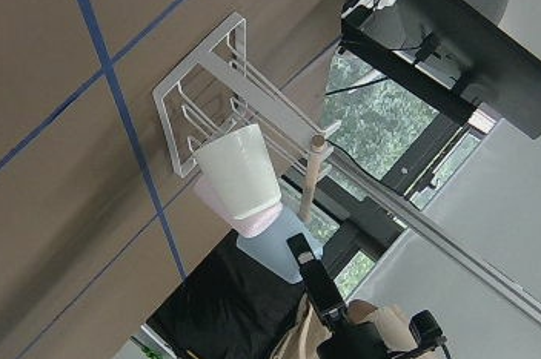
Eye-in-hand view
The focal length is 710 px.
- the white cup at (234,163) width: 6 cm.
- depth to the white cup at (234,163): 71 cm.
